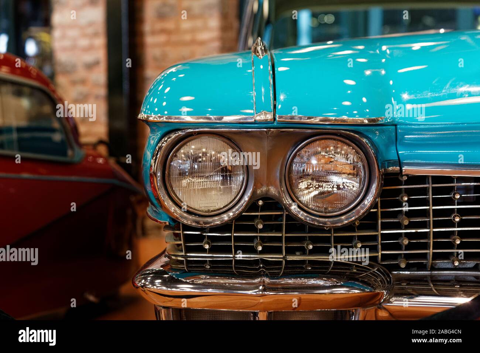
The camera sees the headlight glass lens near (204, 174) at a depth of 124.3 cm.
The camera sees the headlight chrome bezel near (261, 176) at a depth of 124.5 cm.
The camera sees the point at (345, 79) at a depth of 123.6 cm.
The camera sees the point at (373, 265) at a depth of 126.4 cm.
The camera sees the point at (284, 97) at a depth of 121.4 cm.
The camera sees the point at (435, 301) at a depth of 118.3 cm.
